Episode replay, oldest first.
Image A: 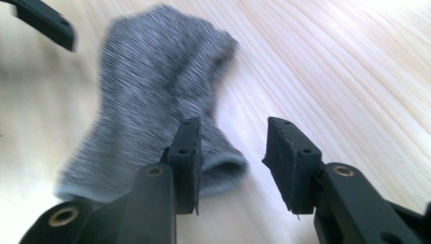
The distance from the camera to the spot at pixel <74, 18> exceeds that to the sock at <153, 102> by 7.3 centimetres.
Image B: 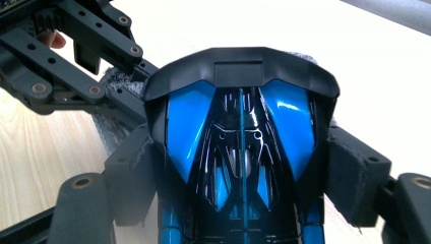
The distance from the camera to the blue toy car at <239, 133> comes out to 7.6 centimetres.
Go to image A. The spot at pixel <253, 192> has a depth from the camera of 14.2 centimetres.
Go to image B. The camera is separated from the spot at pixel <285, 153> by 7.4 centimetres.
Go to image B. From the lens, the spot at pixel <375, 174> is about 6.2 centimetres away.
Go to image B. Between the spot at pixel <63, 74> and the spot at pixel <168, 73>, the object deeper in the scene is the spot at pixel <63, 74>.
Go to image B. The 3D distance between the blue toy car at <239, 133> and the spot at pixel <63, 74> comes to 9.0 centimetres.
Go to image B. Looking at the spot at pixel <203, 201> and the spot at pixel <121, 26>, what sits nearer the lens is the spot at pixel <203, 201>.
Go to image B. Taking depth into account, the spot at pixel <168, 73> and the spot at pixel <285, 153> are 4.9 centimetres apart.
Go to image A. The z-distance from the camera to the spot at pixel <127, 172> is 12.1 centimetres.
